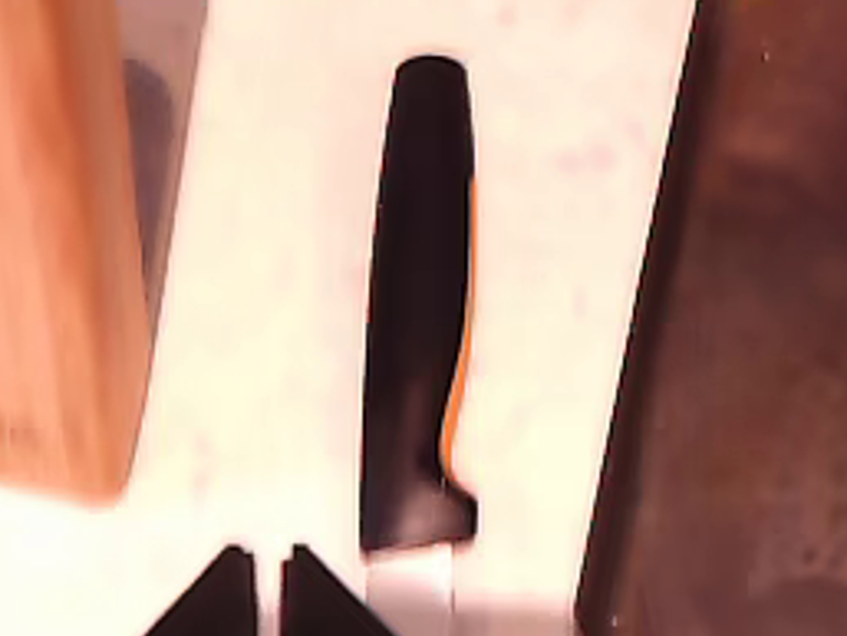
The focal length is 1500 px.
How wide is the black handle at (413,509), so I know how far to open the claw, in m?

0.021 m

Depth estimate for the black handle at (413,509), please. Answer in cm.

31.4 cm

